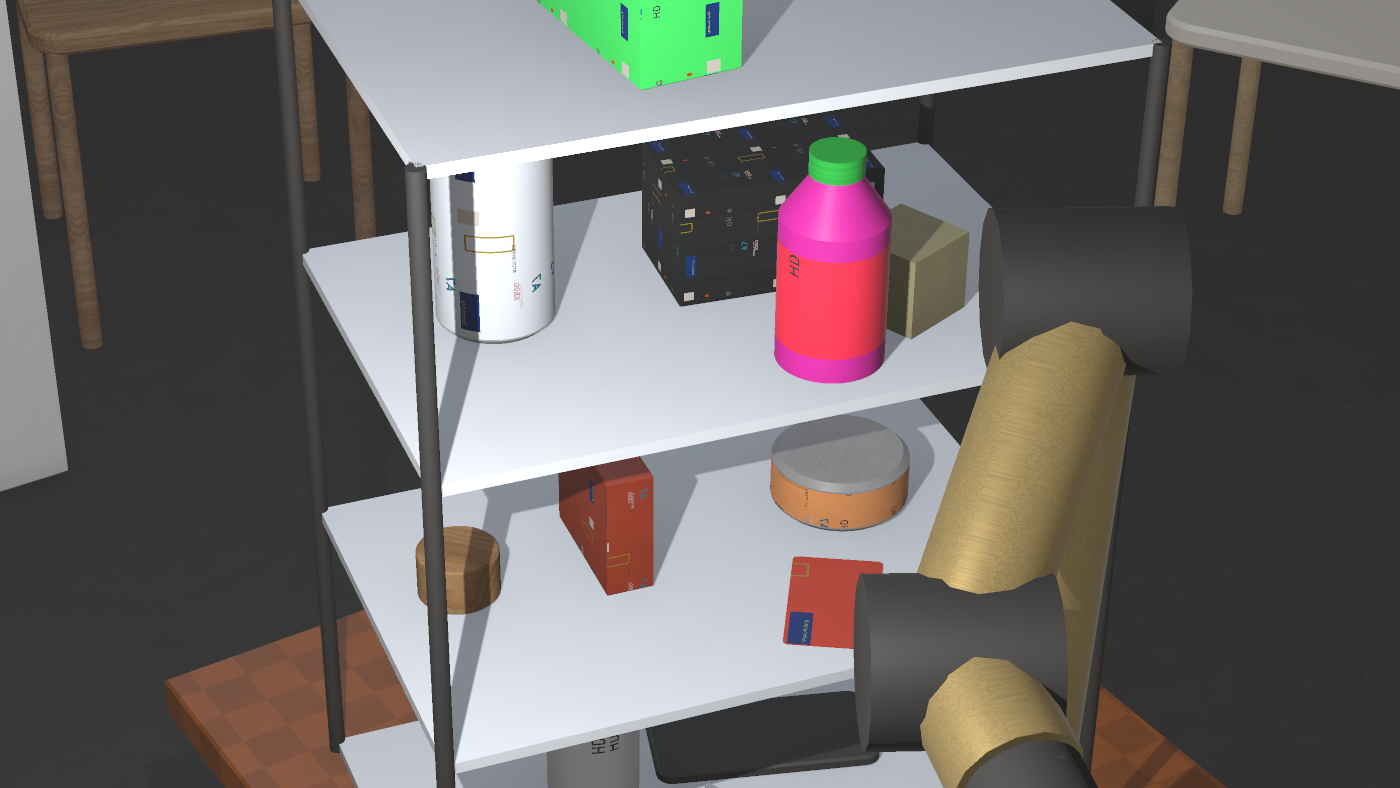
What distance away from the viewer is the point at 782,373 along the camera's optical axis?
4.889 ft

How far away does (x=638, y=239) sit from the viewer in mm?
1614

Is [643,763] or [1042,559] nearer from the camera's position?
[1042,559]

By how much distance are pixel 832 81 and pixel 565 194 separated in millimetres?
2721

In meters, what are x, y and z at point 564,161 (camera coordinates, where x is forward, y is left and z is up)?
(4.173, 0.204, 0.351)

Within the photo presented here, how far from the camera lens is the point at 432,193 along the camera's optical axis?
4.863 ft

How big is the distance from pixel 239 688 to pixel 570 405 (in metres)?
0.492

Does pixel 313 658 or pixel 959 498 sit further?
pixel 313 658

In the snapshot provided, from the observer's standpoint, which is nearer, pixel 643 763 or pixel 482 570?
pixel 482 570

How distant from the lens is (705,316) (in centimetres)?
154.0

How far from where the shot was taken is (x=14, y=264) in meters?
3.272

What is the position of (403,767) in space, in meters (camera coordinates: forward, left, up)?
(1.769, 0.189, -0.239)

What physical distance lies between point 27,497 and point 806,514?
6.379 ft

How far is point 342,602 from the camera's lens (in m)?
3.228

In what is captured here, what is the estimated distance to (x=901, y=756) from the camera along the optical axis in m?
1.784

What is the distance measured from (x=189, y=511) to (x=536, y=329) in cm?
195.0

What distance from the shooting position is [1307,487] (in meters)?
3.453
